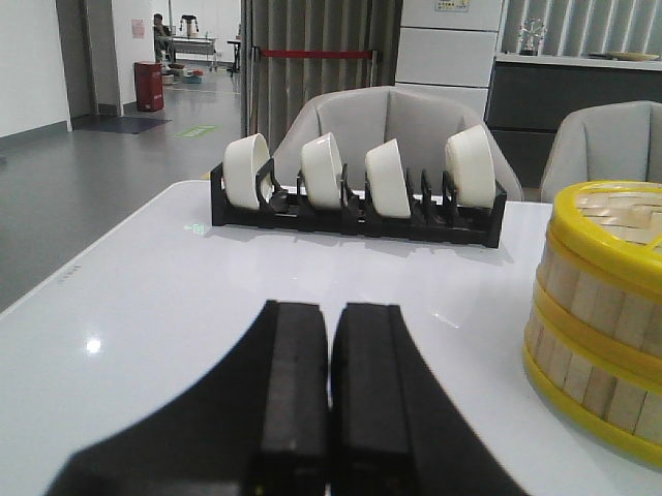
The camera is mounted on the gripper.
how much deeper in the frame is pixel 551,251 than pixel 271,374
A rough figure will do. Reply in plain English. Just about 316 millimetres.
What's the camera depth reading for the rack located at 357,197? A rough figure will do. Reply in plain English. 789 millimetres.
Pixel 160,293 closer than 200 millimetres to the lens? No.
